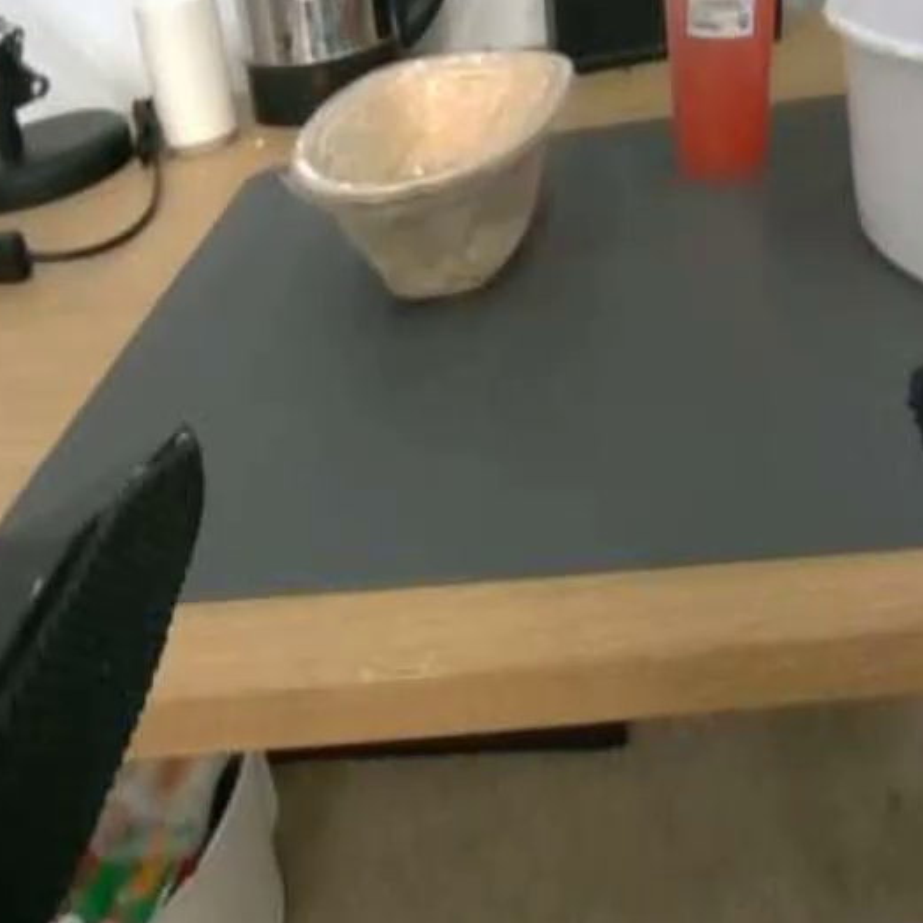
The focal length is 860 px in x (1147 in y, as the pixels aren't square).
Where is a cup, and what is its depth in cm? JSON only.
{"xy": [178, 23], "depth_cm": 70.7}
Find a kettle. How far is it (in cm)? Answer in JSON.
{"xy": [332, 11], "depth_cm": 74.3}
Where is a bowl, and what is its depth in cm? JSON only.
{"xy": [390, 138], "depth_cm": 53.5}
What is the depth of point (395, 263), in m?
0.433
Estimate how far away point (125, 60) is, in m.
0.921
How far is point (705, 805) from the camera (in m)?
1.157
